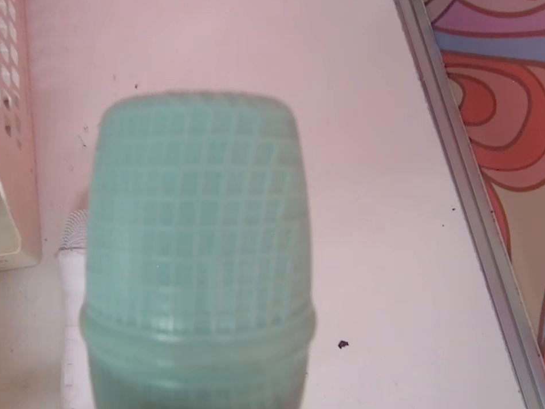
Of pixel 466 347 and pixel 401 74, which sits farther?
pixel 401 74

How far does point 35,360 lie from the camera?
0.251m

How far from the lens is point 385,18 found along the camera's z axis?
43.7 cm

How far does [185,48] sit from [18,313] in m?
0.265

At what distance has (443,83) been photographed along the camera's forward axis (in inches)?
17.54

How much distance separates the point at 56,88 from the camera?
32.0cm

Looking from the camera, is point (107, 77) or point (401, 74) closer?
point (107, 77)

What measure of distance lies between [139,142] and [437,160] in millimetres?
375

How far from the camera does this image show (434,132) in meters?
0.404

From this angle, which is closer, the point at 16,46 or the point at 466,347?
the point at 16,46

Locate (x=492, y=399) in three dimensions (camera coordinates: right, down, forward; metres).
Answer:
(0.167, 0.144, 0.335)

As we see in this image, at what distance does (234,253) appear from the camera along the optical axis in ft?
0.199

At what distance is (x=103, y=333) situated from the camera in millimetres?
60

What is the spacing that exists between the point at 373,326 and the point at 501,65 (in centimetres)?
26.2

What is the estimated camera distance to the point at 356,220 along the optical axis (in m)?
0.354

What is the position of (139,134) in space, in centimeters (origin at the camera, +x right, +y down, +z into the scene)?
(-2.2, -1.0, 6.0)

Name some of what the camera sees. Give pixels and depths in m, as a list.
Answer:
- mint-green microphone (196, 258): 0.059 m

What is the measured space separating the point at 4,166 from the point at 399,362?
0.321 meters
